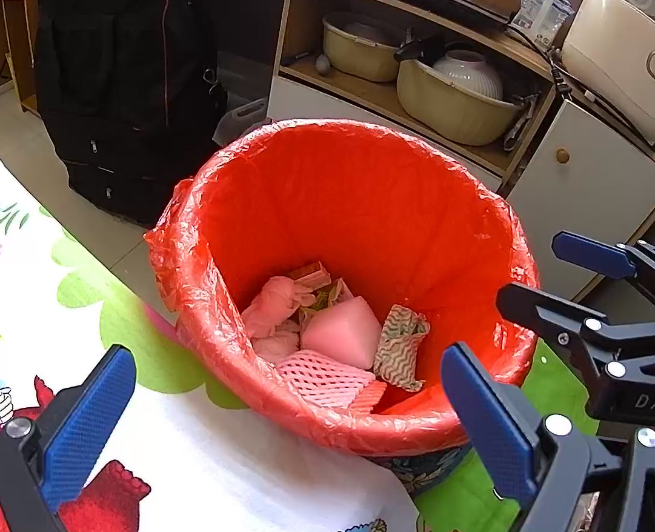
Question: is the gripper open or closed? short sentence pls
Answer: The gripper is open, with its fingers spread apart.

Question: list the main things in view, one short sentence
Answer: There's a lined bin with some items in it, a printed cloth, a black bag, a cabinet with bowls on its shelf, and gripper fingers with blue pads.

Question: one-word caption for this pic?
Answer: Trash

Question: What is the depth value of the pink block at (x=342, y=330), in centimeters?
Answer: 36.9 cm.

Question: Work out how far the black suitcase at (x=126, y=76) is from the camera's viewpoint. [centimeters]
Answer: 62.2 cm.

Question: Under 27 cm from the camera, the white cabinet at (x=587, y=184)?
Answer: Nope.

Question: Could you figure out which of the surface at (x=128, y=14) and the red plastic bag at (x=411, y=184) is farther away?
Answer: The surface at (x=128, y=14).

